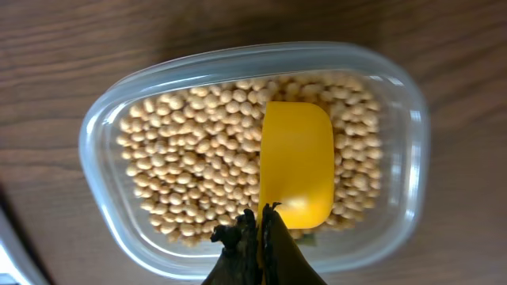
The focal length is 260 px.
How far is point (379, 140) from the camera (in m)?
0.134
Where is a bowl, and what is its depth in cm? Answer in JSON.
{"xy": [347, 249], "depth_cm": 14.2}
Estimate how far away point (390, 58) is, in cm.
16.7
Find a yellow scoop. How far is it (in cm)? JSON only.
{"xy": [296, 146], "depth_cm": 11.7}
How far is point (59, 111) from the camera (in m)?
0.192
